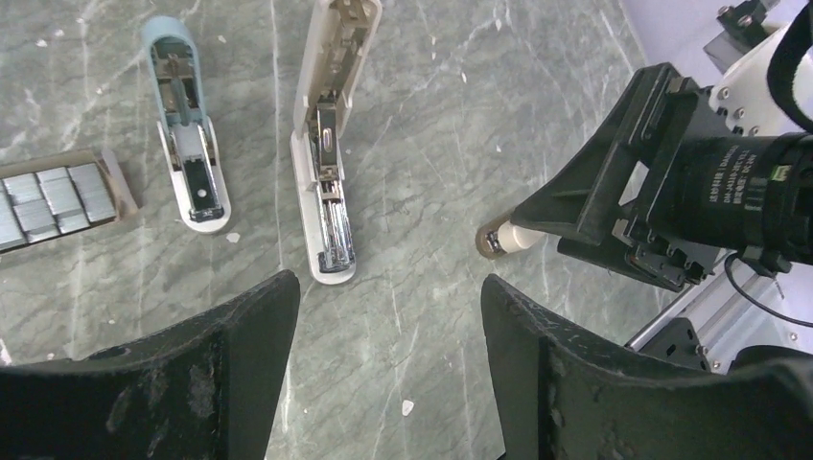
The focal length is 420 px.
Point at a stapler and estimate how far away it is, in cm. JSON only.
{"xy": [184, 124], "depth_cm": 23.0}
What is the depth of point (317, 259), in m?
0.265
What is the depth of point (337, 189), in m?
0.258
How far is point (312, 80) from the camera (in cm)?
21.9
